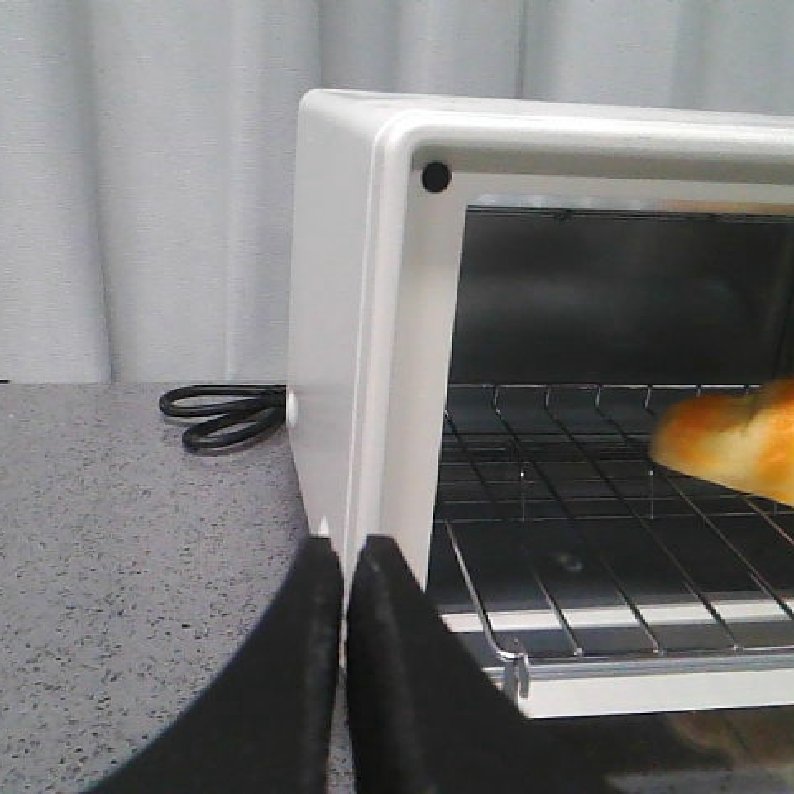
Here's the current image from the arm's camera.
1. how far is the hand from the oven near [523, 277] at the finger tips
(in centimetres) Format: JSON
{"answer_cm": 38.8}
